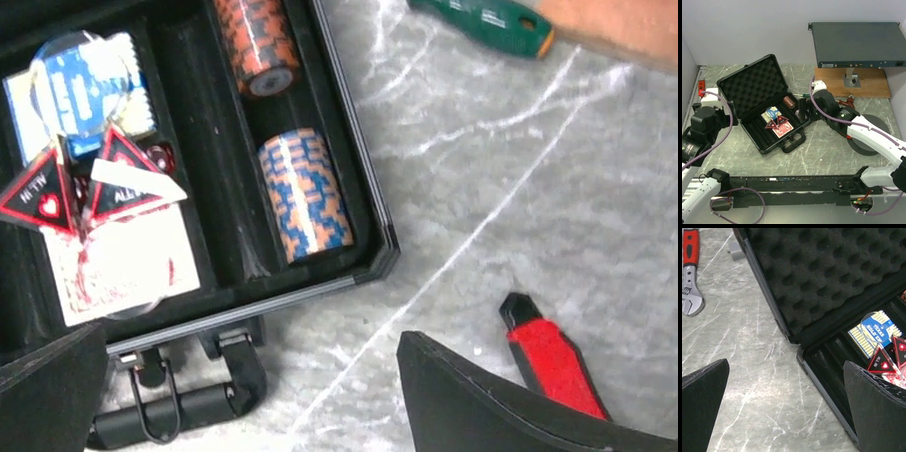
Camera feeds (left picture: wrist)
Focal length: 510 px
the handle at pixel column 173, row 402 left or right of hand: left
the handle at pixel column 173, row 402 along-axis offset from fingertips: 58 mm
